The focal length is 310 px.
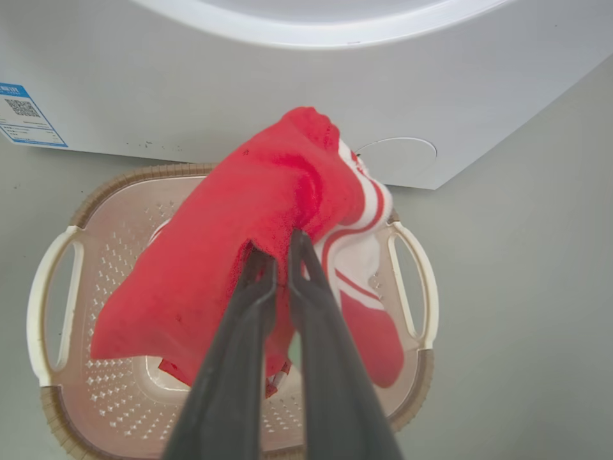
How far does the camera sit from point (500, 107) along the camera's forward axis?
0.33 m

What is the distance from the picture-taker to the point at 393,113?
0.34 m

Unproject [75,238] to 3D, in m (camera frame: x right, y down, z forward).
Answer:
(-0.188, 0.007, 0.245)

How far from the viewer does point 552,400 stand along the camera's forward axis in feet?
1.45

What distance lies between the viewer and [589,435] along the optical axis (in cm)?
43.6

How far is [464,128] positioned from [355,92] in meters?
0.14

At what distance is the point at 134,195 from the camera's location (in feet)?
0.95

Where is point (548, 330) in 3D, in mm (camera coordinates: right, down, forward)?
(362, 151, 484)

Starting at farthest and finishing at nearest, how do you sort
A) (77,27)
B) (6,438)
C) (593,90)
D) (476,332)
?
(593,90), (476,332), (6,438), (77,27)

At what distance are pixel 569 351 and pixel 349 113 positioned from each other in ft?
1.57

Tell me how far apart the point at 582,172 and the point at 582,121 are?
16.1 cm

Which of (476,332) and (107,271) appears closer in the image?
(107,271)

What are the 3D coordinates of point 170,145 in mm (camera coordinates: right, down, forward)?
(-174, -107, 390)

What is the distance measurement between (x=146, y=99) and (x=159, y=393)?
0.31 metres

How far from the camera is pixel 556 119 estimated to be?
69.1 centimetres

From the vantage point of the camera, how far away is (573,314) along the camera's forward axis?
0.50m

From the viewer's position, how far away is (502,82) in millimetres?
301

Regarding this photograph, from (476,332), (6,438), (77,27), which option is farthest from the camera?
(476,332)

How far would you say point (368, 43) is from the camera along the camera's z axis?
0.26 metres

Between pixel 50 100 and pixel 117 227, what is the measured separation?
0.16m

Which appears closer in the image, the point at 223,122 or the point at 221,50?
the point at 221,50

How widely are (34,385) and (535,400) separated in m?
0.62
